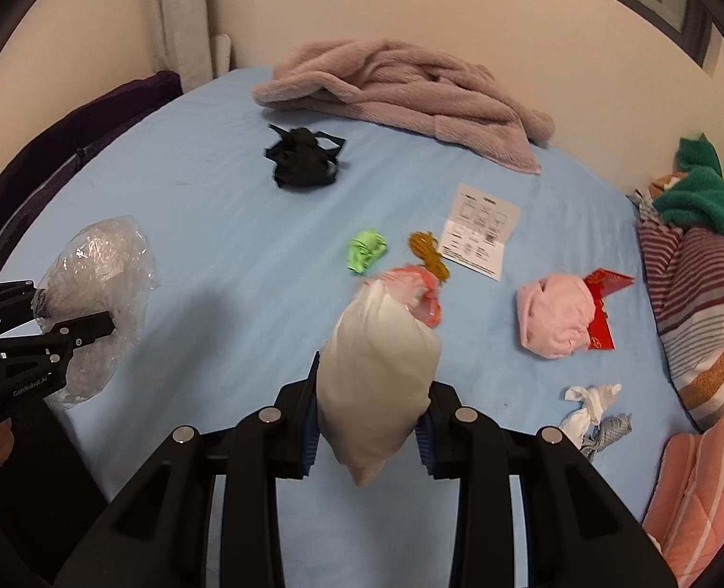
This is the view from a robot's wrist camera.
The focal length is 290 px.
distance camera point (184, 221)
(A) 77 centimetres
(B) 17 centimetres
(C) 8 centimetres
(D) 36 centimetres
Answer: D
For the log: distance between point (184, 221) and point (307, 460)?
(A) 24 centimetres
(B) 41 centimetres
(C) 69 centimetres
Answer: B
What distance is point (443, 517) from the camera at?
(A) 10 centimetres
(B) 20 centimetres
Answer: B
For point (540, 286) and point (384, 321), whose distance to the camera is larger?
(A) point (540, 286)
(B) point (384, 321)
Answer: A
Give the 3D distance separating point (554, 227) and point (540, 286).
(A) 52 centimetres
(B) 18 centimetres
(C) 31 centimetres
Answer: B
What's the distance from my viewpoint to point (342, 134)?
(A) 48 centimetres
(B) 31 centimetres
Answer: A
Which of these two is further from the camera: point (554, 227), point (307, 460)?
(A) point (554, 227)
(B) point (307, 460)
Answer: A
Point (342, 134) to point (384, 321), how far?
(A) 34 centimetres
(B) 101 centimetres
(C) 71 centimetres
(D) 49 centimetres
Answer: D
